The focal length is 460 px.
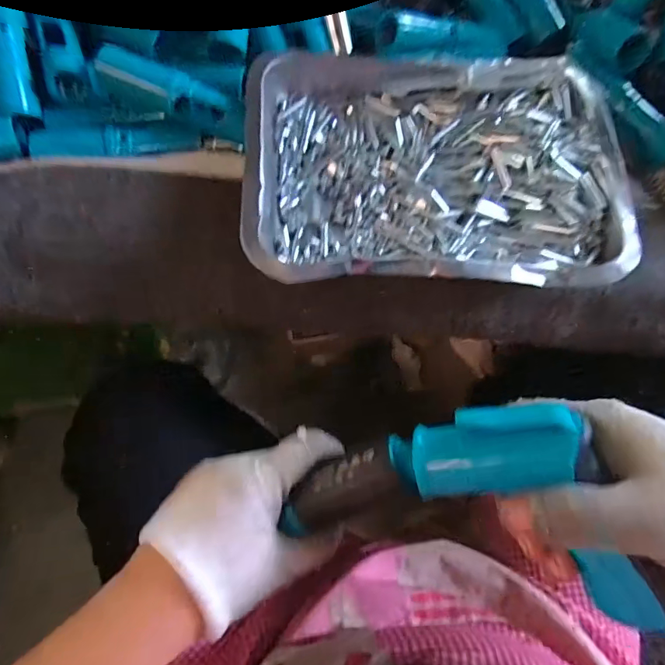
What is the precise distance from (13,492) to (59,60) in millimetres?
729

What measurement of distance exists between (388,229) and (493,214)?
74mm

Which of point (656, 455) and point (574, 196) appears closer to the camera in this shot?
point (656, 455)

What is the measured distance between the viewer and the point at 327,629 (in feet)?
1.146

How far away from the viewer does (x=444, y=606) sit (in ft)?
1.180

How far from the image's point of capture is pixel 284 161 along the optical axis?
32.5 cm

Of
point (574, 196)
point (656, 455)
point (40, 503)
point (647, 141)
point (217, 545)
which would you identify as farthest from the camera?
point (40, 503)

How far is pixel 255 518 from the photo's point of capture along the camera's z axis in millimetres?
228

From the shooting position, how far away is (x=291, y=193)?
1.046 feet

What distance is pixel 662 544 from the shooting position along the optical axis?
0.576 ft

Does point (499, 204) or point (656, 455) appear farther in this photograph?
point (499, 204)

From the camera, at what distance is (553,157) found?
32.7 centimetres

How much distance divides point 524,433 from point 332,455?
0.101m

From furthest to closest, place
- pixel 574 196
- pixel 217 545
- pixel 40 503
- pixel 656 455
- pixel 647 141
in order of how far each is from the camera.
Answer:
pixel 40 503 > pixel 647 141 > pixel 574 196 > pixel 217 545 > pixel 656 455

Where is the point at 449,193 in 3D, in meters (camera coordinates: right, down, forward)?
(0.081, -0.097, 0.322)

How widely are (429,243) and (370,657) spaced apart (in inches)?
10.42

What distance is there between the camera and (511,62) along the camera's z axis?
0.346 m

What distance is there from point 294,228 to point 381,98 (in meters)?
0.124

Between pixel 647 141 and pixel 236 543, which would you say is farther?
pixel 647 141

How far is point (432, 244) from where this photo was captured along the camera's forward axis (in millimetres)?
309

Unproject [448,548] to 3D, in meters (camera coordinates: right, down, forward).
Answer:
(0.103, 0.192, 0.414)

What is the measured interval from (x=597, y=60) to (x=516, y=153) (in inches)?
5.23

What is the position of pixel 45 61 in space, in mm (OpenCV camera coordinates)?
(-204, -193, 331)
